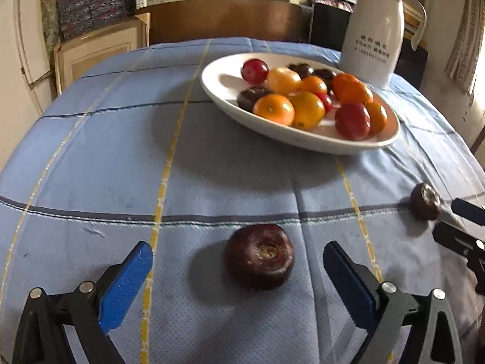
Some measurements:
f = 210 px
Could you tell me the width of the dark fruit at (x=259, y=252), in centimeters? Reply in plain English. Maybe 4.0 centimeters.
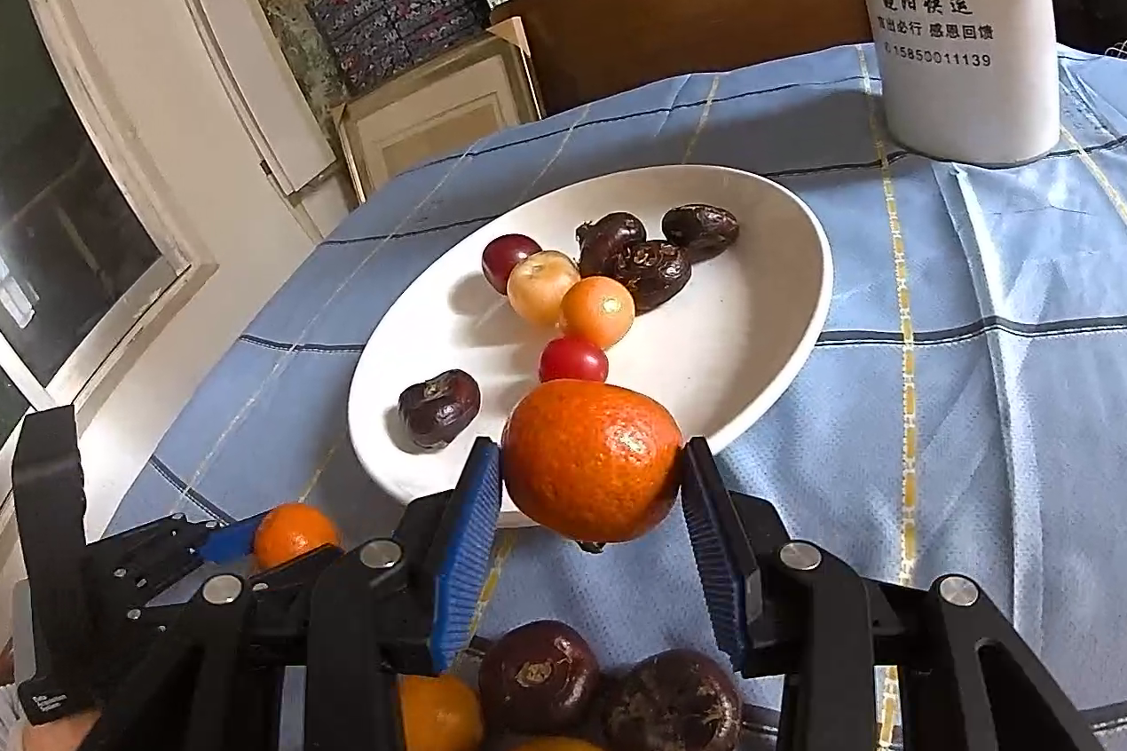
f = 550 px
Could you tell me the width of the orange at (x=587, y=452), in centimeters? Reply in plain English. Maybe 3.8 centimeters.
